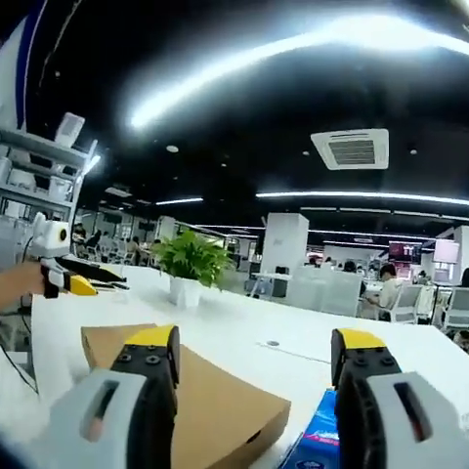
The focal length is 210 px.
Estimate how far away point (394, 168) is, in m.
2.445
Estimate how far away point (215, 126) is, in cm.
246.0
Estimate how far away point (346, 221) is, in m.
4.891
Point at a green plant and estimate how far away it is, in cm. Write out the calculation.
Location: (188, 256)
Edge pixels: (180, 277), (202, 237)
Apparent span = √((202 − 180)² + (277 − 237)²) = 46 px
Real span ≈ 19.3 cm
Depth = focal length × real span / apparent span = 210 × 19.3 / 46 = 88.1 cm
